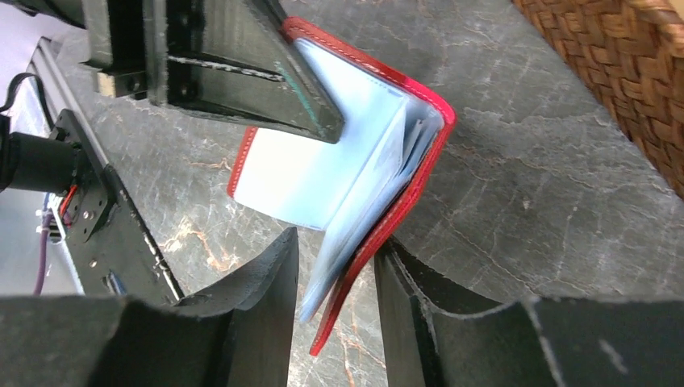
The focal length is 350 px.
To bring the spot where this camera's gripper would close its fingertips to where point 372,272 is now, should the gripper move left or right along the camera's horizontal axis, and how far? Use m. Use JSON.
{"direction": "right", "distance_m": 0.021}

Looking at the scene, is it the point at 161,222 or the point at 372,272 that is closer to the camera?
the point at 372,272

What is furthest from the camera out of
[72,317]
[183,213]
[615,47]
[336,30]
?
[183,213]

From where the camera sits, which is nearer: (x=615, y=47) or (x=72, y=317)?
(x=72, y=317)

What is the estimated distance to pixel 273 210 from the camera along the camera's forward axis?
19.1cm

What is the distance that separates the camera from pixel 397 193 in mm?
146

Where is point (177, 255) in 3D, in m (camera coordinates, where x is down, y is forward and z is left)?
(0.055, 0.309, 0.145)

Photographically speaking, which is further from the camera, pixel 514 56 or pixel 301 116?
pixel 514 56

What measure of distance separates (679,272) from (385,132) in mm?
132

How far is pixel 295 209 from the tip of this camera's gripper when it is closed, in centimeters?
4.6

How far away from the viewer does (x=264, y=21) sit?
14.3cm

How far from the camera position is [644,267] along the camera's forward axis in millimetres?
146

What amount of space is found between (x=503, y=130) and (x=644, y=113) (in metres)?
0.062

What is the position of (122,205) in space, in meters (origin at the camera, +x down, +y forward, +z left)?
(0.011, 0.368, 0.232)

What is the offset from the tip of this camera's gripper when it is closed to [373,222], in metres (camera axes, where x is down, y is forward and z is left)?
(-0.005, 0.003, -0.016)

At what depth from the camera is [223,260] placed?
0.912 feet

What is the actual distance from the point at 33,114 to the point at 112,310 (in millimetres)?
679

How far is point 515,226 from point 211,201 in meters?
0.231

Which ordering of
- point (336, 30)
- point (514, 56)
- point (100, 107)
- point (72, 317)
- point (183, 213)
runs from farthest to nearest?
point (100, 107), point (183, 213), point (336, 30), point (514, 56), point (72, 317)

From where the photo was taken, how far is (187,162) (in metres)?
0.320

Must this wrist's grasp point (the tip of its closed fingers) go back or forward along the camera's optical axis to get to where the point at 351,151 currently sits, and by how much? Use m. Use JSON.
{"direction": "forward", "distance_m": 0.019}

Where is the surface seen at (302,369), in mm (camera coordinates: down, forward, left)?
(114, 226, 25)

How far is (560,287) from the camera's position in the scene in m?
0.160

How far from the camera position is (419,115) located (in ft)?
0.497

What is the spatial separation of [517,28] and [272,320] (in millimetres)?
191

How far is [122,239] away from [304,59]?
0.311m

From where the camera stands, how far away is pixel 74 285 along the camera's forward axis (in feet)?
1.289
